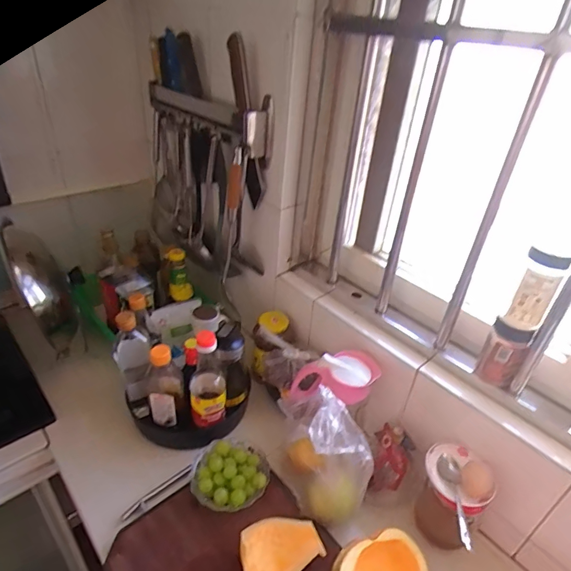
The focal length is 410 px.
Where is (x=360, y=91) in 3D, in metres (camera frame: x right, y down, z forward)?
(0.123, -0.318, 0.664)

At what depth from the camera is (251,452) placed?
0.747 meters

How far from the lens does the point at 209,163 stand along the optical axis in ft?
2.851

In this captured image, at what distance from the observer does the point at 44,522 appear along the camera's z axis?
3.426 feet

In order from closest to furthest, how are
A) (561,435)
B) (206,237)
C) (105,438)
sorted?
(561,435)
(206,237)
(105,438)

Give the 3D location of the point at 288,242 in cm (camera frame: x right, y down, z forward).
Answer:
(0.6, -9.5, 90.0)

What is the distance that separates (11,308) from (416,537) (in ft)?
3.648

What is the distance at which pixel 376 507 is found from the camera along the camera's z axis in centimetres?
74.0

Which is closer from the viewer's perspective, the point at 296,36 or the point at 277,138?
the point at 296,36

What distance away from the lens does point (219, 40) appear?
0.858 meters

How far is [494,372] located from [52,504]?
1.093 m

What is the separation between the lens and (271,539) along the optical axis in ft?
2.072

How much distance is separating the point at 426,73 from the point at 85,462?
124.3 centimetres

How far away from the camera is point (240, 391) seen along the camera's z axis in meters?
0.865

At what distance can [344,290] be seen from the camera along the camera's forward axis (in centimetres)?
86.2

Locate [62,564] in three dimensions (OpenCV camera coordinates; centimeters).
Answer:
(-60.4, 75.7, 110.1)

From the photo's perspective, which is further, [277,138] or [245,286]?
[245,286]

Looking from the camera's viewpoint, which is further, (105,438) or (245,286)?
(105,438)

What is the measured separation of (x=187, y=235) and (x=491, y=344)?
736 millimetres

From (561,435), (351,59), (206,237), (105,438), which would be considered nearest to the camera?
(561,435)

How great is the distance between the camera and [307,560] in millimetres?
612

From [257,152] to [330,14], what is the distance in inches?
10.06

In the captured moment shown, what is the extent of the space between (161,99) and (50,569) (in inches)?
48.43
